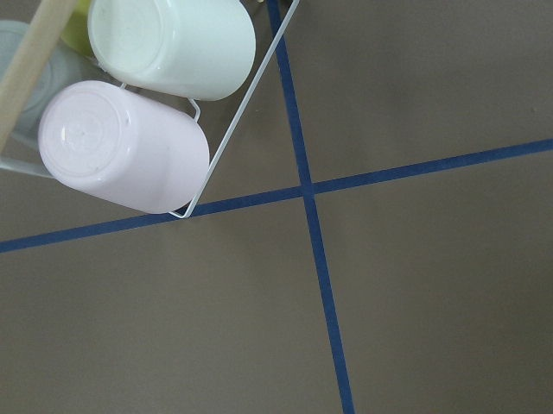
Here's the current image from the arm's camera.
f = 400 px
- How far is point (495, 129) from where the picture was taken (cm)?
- 35.3 centimetres
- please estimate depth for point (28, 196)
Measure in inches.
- 14.9 inches
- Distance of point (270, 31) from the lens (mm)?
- 366 millimetres
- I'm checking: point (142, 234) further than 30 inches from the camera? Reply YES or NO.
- NO
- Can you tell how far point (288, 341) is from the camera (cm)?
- 36.1 centimetres
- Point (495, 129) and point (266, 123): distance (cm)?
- 20.2 centimetres
